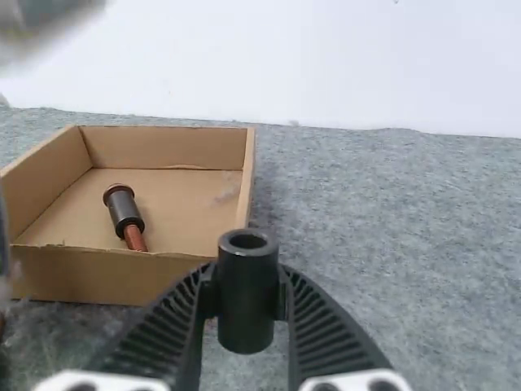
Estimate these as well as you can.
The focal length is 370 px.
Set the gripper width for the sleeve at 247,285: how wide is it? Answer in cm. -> Around 2.0 centimetres, I'd say.
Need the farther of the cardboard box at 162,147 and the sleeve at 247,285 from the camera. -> The cardboard box lies farther out.
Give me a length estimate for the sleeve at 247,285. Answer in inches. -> Around 1.6 inches, longest side.
